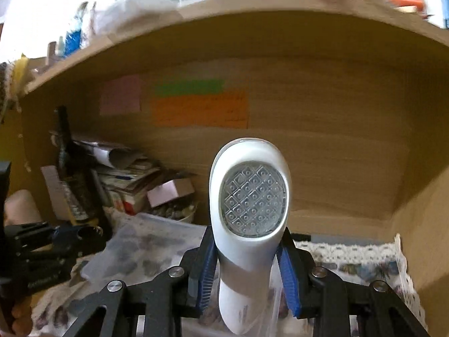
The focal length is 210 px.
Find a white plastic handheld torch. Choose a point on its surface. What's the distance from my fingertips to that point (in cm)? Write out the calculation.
Where the fingertips would meet: at (247, 240), depth ≈ 12.9 cm
White plastic handheld torch: at (250, 174), depth ≈ 8.6 cm
Ahead = object depth - fingertip depth = 8.6 - 12.9 = -4.3 cm
Right of the fingertips ≈ 0.1 cm
Down from the fingertips ≈ -4.0 cm
Total distance = √(ahead² + right² + down²) = √((-4.3)² + 0.1² + (-4.0)²) = 5.9 cm
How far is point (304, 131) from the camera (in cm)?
34.0
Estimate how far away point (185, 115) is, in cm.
37.6
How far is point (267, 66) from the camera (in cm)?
30.4
